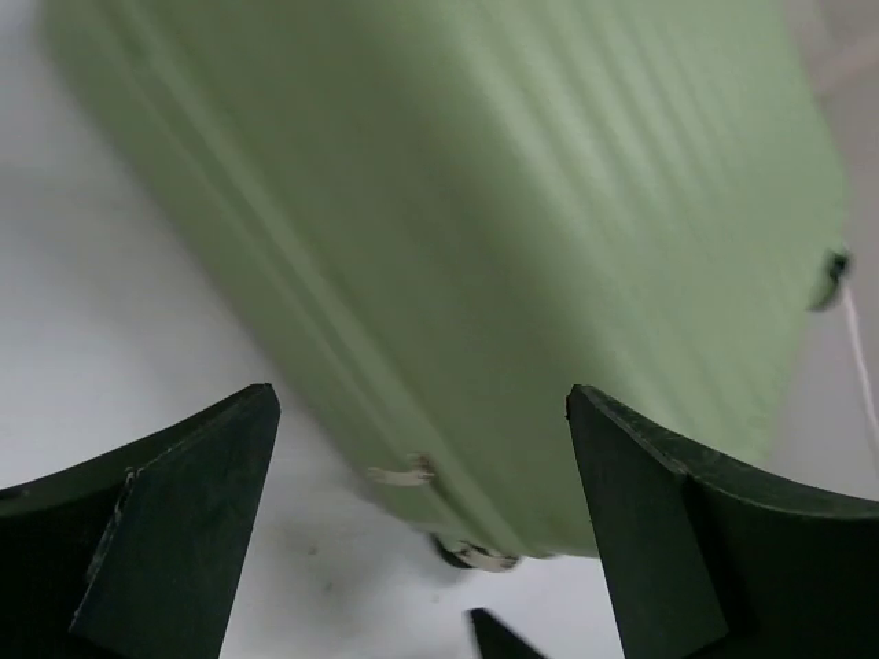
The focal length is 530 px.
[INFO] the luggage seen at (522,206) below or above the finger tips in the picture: above
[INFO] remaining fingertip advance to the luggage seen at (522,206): 7.2 cm
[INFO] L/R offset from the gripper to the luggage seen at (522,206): 3.3 cm right
